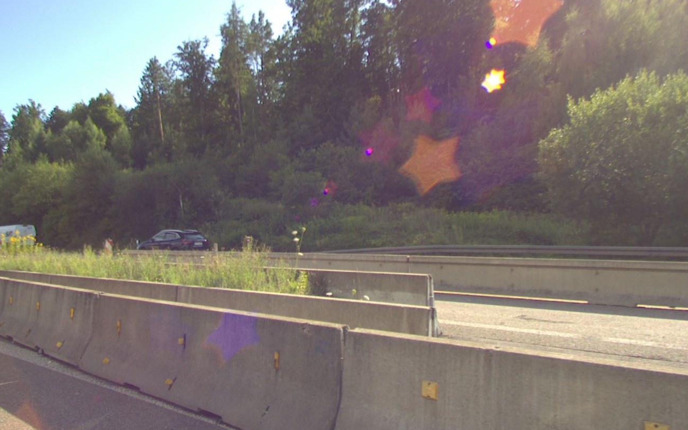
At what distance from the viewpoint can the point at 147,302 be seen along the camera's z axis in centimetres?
680

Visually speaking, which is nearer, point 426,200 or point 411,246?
point 411,246

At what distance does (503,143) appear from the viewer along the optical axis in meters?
45.2

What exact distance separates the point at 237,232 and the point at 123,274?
31103mm

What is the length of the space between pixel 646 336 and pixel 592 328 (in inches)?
25.7

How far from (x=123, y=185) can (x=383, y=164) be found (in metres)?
24.8

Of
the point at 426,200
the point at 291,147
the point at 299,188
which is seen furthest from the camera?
the point at 291,147

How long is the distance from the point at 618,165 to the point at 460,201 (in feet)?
55.3

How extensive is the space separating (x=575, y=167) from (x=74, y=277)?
63.5 feet

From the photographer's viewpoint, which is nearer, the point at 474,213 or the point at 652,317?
the point at 652,317

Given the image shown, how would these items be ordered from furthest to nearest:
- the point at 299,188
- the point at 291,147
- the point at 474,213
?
the point at 291,147
the point at 474,213
the point at 299,188

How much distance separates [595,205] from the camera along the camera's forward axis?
22723 mm

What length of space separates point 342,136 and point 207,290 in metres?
55.3

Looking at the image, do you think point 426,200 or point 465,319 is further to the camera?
point 426,200

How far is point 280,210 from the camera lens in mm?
40761

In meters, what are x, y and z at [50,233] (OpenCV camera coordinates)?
(-30.67, 1.84, 51.56)

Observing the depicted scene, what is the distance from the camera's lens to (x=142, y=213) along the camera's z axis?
1768 inches

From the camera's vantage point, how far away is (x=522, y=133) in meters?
43.7

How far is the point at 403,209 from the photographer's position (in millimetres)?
38876

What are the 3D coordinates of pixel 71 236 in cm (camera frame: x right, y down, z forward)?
(-2762, 211, 5037)

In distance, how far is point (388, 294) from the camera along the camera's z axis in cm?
686

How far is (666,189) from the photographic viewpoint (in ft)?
70.6

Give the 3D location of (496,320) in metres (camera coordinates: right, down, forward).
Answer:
(2.25, 1.54, 8.26)
